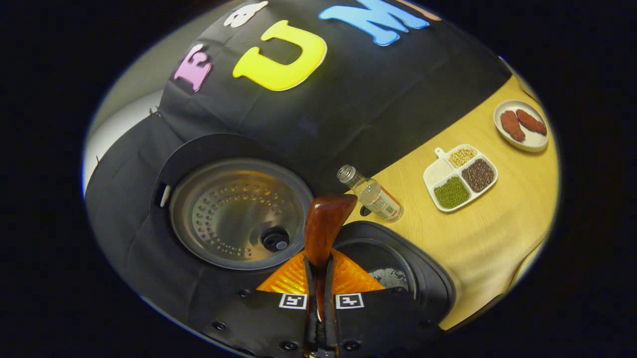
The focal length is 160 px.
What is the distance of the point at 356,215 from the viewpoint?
50.8 centimetres

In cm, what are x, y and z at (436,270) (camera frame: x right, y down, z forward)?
(10.2, 8.7, 9.0)

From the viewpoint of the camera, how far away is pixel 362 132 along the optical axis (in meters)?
0.541

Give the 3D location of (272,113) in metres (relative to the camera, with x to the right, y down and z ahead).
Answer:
(-0.171, -0.284, 0.514)

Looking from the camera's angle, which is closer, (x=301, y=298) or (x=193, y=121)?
(x=301, y=298)

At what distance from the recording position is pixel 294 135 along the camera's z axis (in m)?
0.569

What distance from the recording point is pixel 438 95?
0.340 meters

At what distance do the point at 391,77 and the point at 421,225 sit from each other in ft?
1.591

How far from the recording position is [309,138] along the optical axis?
575 millimetres

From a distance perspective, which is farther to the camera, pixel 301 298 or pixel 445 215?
pixel 445 215

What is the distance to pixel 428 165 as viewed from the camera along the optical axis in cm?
37.6

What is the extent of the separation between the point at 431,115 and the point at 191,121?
101.5cm

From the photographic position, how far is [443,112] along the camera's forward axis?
0.371 m

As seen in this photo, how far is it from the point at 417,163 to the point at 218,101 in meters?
0.803

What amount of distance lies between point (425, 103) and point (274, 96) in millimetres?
520

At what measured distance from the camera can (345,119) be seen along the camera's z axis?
0.522 m

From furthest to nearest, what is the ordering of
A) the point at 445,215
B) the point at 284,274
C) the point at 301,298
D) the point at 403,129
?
the point at 403,129 → the point at 445,215 → the point at 284,274 → the point at 301,298
